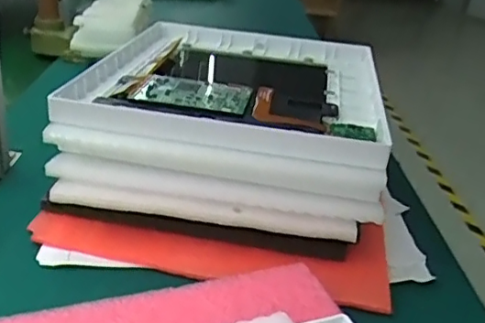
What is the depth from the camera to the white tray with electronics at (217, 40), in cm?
57.6
